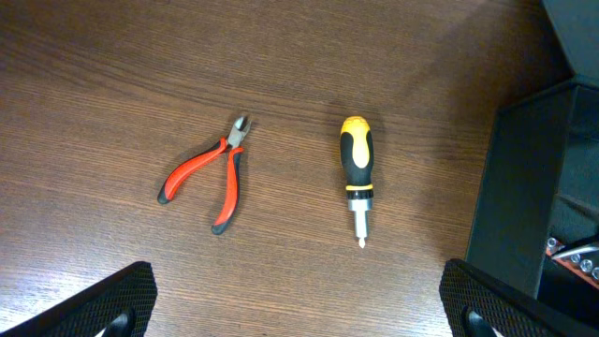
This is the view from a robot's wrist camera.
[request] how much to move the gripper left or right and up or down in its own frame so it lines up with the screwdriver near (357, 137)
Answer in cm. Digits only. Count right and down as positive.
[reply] [5.0, 2.0]
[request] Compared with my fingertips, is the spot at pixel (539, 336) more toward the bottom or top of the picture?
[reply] bottom
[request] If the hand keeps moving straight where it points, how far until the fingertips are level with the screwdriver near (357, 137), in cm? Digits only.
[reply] 18.2
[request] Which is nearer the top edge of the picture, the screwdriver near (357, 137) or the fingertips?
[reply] the screwdriver near (357, 137)
